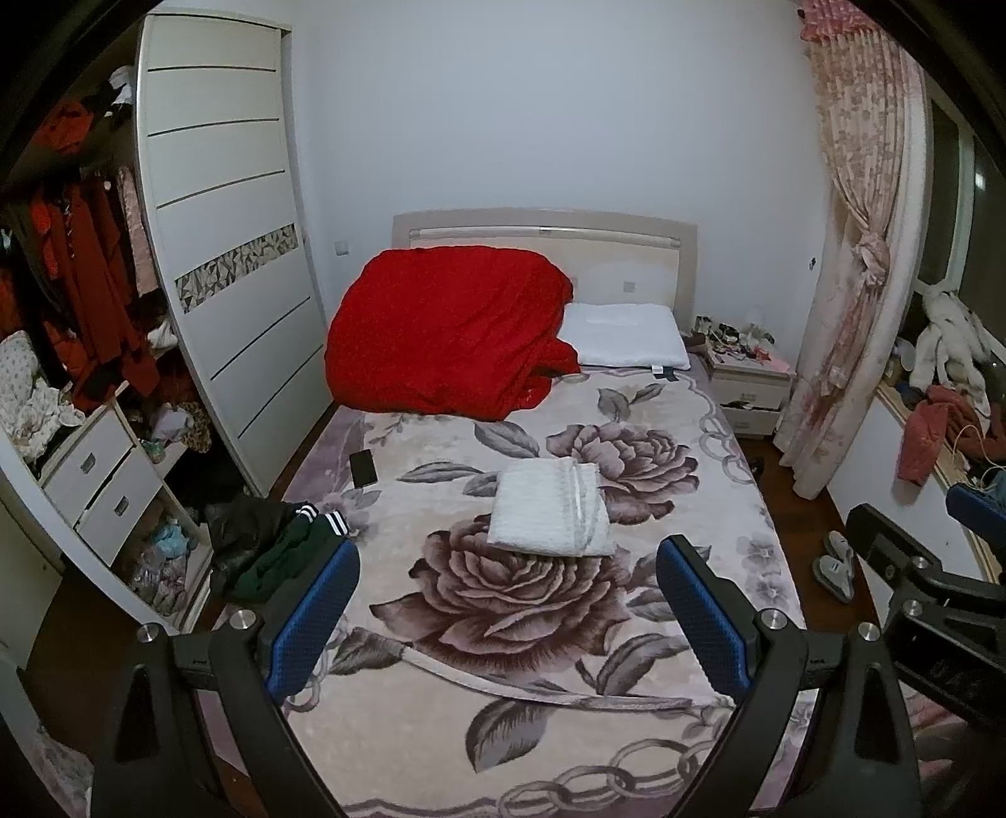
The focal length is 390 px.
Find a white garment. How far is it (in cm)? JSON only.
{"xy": [551, 513], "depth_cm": 87.0}
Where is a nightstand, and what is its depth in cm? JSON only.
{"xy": [749, 384], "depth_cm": 160.8}
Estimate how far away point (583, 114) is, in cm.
128.2
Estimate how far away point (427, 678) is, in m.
0.630
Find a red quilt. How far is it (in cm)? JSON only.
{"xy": [450, 331], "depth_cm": 128.8}
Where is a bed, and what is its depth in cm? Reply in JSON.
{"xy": [635, 642], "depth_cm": 68.4}
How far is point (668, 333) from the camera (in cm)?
154.9
